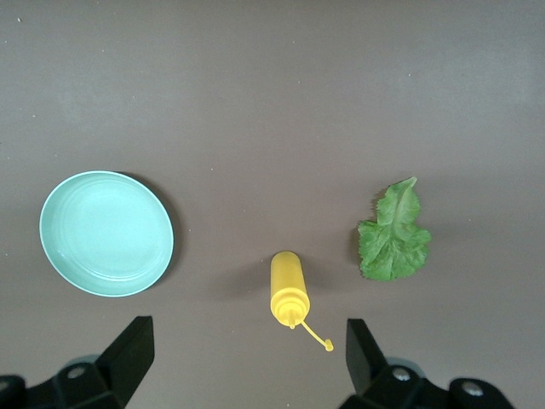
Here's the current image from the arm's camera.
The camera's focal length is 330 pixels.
Q: Between the lettuce leaf at x=394, y=234 and the image centre, which has the larger pixel x-coordinate, the centre or the object?
a) the centre
b) the object
A: b
Q: If you stuck a marker halfway between the lettuce leaf at x=394, y=234 and the yellow squeeze bottle at x=289, y=287, which side of the marker would the lettuce leaf at x=394, y=234 be on, left or right?
a) right
b) left
A: a
